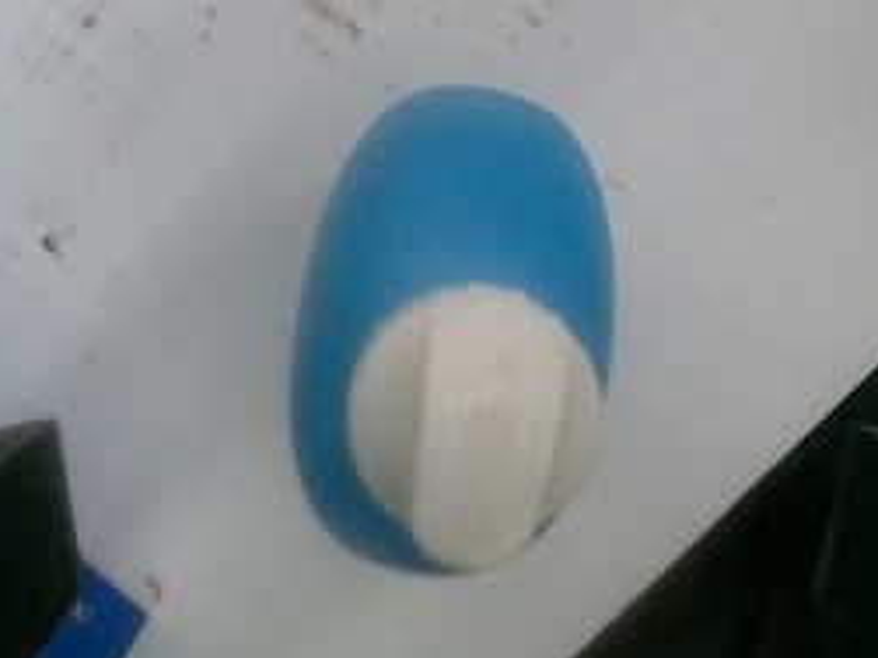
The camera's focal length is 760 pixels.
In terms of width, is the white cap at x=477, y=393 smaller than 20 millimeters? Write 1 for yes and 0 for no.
0

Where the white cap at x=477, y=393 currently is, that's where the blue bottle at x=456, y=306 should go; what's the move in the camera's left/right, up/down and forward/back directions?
right by 2 millimeters; down by 11 millimeters; back by 5 millimeters

